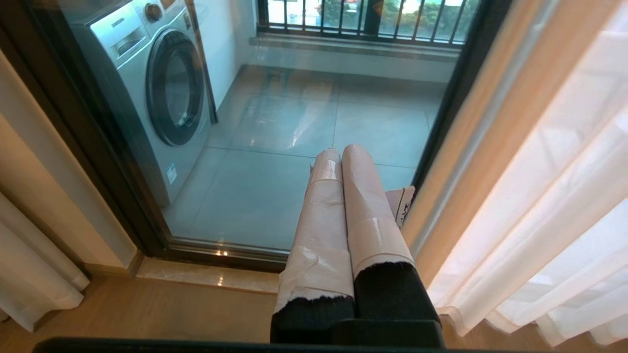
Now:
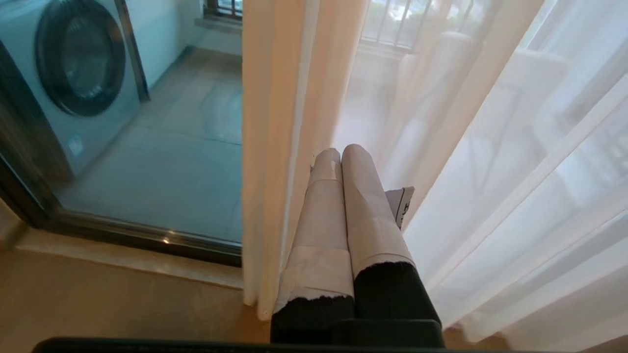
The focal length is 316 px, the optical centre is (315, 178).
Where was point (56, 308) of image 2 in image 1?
[182, 328]
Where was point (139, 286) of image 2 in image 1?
[248, 302]
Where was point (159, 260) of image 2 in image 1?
[261, 275]
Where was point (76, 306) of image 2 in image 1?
[199, 325]
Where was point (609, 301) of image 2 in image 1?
out of view
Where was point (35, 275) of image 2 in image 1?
[157, 299]
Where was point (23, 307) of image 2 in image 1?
[155, 329]
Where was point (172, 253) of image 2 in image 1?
[272, 267]
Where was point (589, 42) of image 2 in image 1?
out of view
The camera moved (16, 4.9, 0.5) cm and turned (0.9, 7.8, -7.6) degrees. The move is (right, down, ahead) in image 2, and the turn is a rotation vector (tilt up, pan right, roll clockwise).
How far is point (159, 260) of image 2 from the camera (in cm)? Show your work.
In image 1: (261, 275)
Lens distortion: small
With the camera's turn undone = (261, 275) rotated by (-0.9, -7.8, 7.6) degrees = (202, 273)
Disparity in x = 202 - 159 = 43 px
Pixels from centre = 202 - 315 = -113 px
Depth = (focal length × move right - pixels from centre × move ahead) / disparity = (316 × 16 - (-113) × 0.5) / 43 = (5056 - (-56.5)) / 43 = 5112.5 / 43 = 118.9 cm
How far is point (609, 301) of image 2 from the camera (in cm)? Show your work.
In image 1: out of view, so can't triangulate
Depth ≈ 86.7 cm
